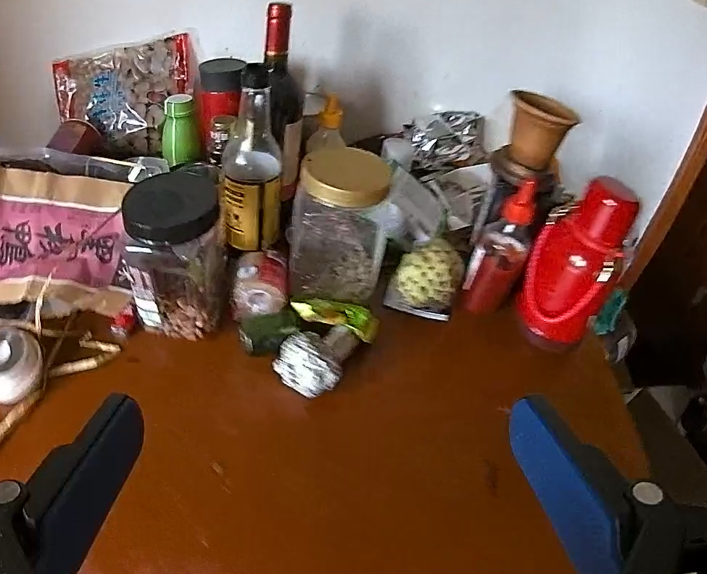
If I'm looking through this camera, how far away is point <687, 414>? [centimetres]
120.0
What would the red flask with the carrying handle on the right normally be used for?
Keeping drinks hot or cold
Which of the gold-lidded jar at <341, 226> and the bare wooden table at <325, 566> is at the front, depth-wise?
bare wooden table
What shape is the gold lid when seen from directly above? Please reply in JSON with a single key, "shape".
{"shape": "round"}
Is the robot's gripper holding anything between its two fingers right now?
No, there is nothing gripped between the fingers.
